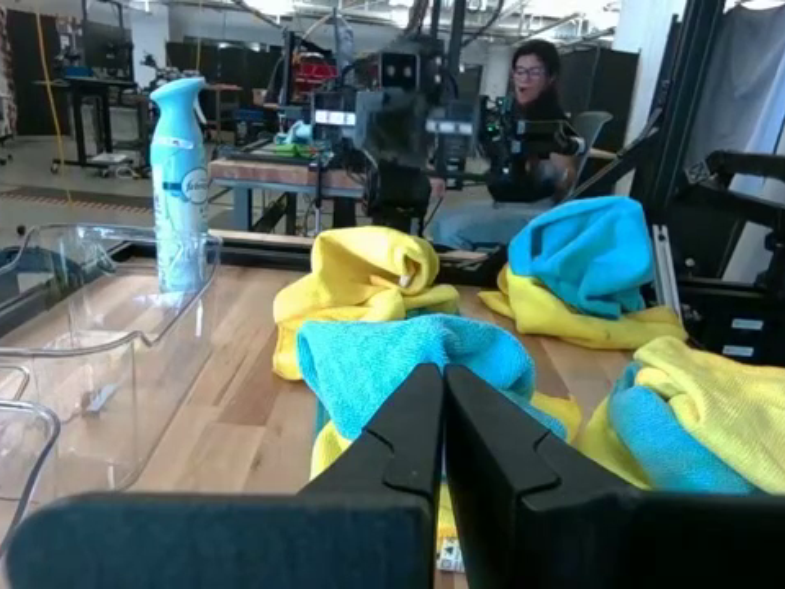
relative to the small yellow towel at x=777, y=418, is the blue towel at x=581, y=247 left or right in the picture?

left

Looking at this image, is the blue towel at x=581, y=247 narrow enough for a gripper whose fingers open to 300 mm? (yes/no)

Yes

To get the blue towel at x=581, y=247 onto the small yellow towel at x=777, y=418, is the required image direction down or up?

down

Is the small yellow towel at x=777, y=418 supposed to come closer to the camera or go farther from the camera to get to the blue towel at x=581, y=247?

farther

